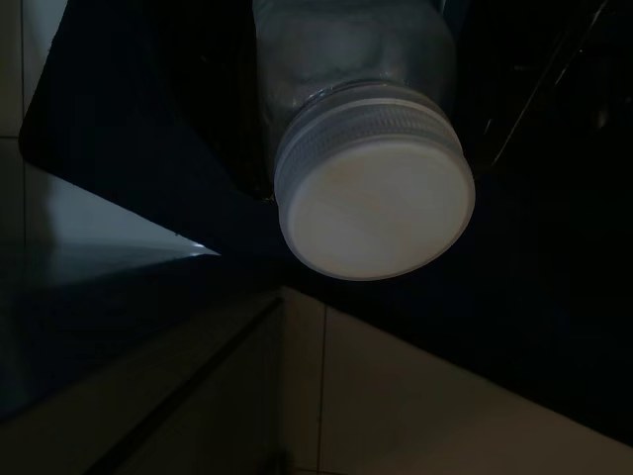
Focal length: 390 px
Pixel 352,61 lies at roughly 0.07 meters from the camera.
Pixel 484,158 has a depth from the camera of 0.08 meters.
Between pixel 404,165 and pixel 160,231, the greater distance from the camera belongs to pixel 160,231.
The estimated distance from pixel 352,61 to pixel 160,231 is 0.66 meters.
Seen from the camera, pixel 278,292 lies at a depth of 0.65 meters.
The camera is separated from pixel 291,305 by 0.69 meters.
The z-distance from the camera to pixel 329,199 is 0.07 meters.
